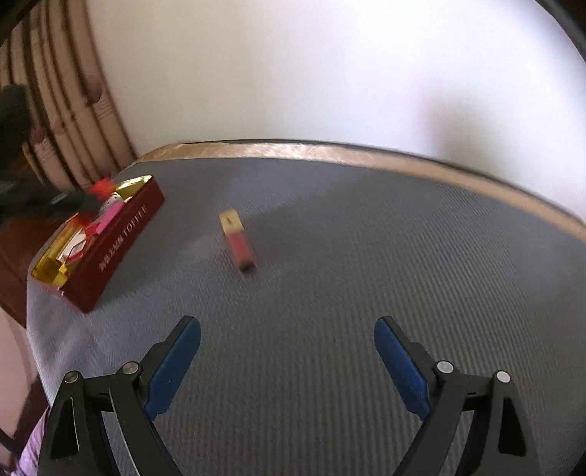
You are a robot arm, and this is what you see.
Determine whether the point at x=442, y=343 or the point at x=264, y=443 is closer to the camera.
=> The point at x=264, y=443.
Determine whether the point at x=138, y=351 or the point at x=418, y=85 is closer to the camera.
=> The point at x=138, y=351.
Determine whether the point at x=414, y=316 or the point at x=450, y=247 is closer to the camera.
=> The point at x=414, y=316.
